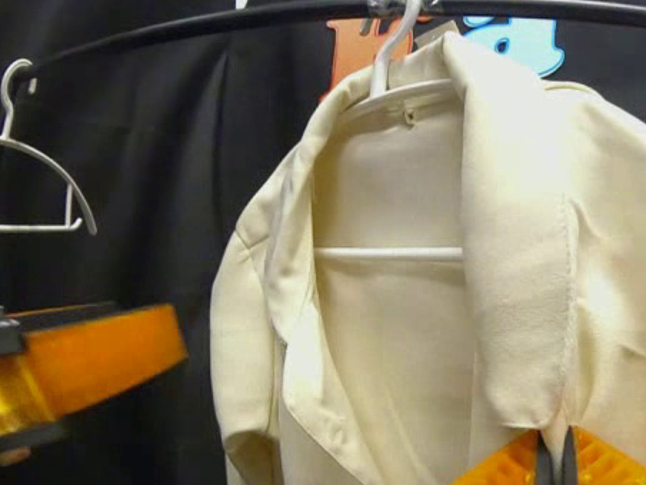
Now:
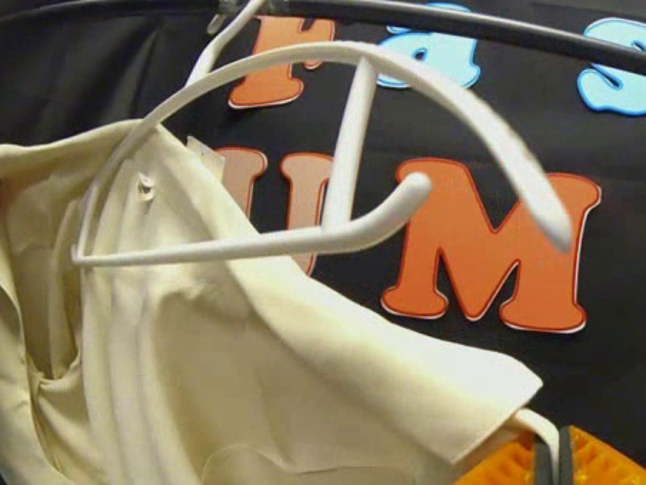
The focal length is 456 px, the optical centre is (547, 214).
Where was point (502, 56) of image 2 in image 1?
[582, 37]
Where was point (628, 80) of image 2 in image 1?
out of view
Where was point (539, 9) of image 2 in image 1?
out of view
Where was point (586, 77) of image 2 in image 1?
out of view
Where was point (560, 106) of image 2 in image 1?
out of view
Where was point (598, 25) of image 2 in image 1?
out of view
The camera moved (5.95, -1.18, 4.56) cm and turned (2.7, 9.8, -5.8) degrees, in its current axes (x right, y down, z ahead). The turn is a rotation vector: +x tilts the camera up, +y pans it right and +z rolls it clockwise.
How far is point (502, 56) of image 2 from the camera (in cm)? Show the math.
In image 1: (582, 37)
Lens distortion: too large to triangulate
Estimated depth ≈ 94.1 cm
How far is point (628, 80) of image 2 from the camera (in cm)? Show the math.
In image 1: out of view, so can't triangulate
Estimated depth ≈ 94.3 cm
